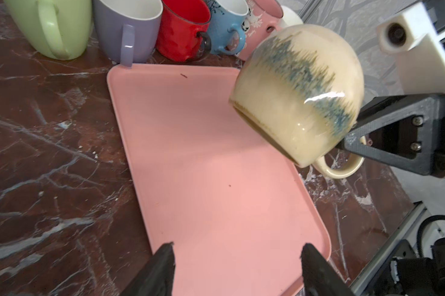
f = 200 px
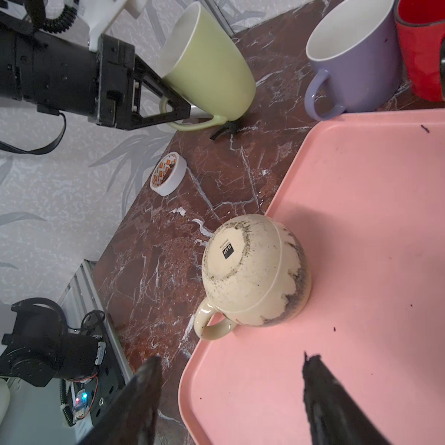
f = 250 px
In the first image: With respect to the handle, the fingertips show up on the right side of the frame.
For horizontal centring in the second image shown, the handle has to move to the left.
